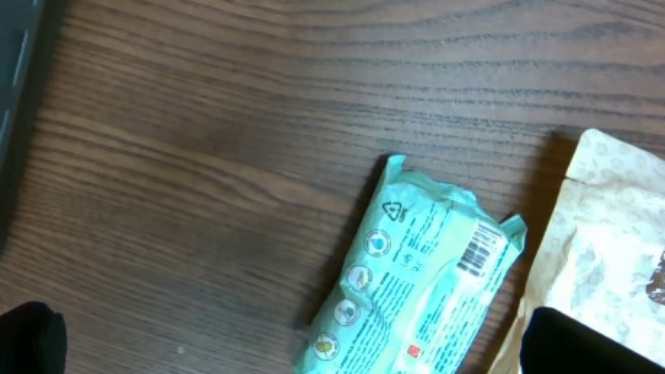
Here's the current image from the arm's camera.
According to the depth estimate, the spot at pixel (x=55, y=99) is 9 inches from the camera.
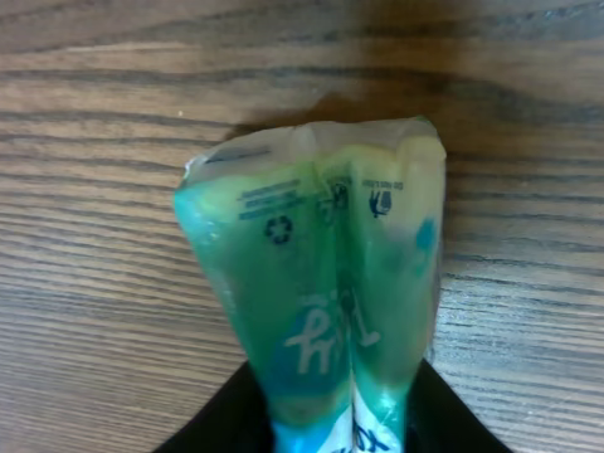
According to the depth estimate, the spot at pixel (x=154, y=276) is 5 inches from the camera.
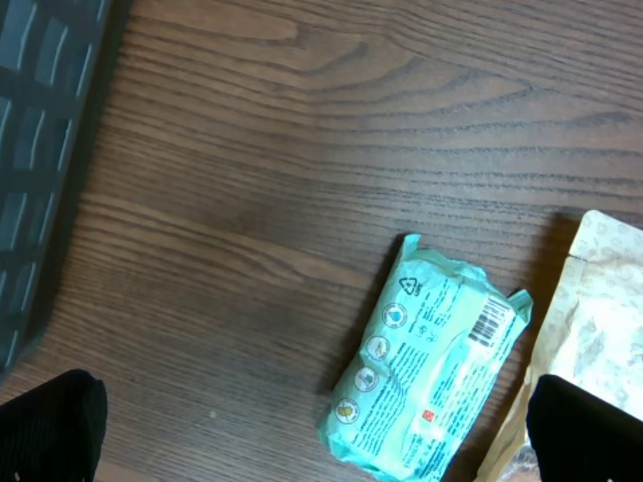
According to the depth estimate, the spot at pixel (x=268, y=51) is 10 inches from the camera.
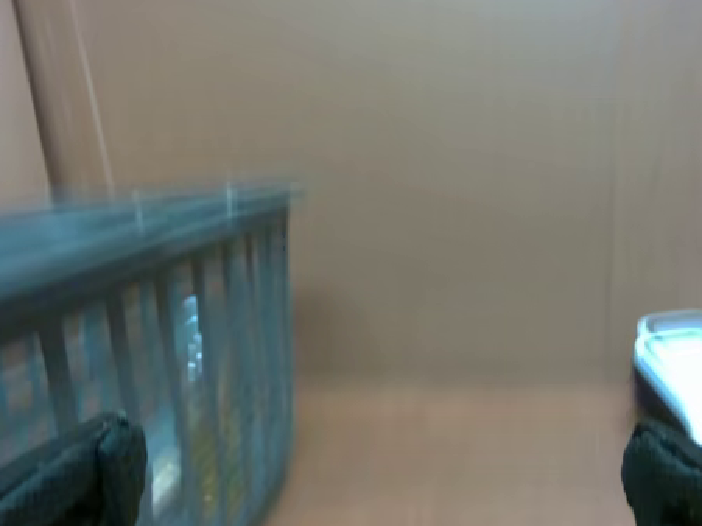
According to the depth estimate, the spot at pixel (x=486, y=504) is 17 inches from the camera.
